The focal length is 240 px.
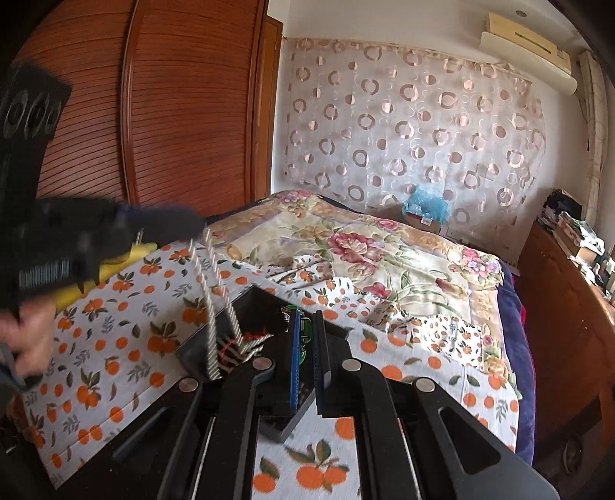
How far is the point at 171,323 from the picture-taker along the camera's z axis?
282mm

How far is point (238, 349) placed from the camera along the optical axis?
0.236 m

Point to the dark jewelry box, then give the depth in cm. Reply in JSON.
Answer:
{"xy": [246, 308], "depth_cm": 27.3}

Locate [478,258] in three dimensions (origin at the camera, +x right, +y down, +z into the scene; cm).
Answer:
(92.8, -0.6, 102.9)

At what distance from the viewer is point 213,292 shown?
1.118 ft

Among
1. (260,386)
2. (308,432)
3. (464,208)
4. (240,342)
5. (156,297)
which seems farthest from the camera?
(464,208)

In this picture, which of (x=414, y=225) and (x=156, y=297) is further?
(x=414, y=225)

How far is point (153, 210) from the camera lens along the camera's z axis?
0.107 metres

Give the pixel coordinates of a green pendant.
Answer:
(306, 335)

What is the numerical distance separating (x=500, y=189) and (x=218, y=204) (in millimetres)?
1982

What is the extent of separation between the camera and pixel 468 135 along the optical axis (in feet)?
4.251

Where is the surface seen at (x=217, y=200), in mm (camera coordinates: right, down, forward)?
(-458, -307, 1145)

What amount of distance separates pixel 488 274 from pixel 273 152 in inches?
82.49

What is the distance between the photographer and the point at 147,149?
684 millimetres

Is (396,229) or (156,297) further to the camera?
(396,229)

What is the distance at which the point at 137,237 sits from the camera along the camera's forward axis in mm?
97

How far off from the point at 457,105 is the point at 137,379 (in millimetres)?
2124

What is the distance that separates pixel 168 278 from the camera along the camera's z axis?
0.357m

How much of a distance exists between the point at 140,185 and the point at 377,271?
100.0 cm
